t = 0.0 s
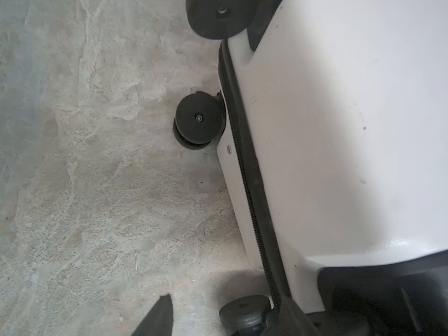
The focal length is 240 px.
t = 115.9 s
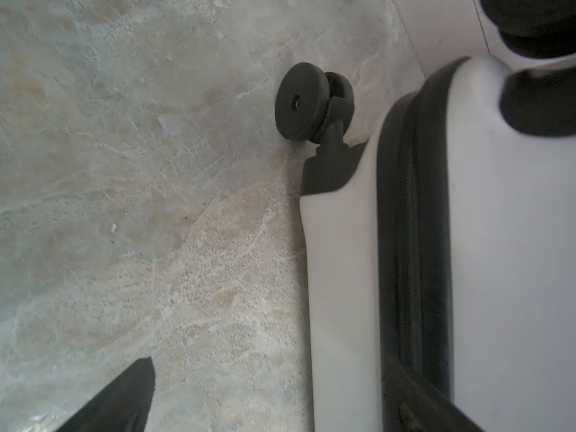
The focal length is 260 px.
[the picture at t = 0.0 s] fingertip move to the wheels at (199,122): left by 1.2 inches, up by 0.3 inches, forward by 8.7 inches
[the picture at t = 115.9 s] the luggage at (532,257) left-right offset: right by 4.0 inches
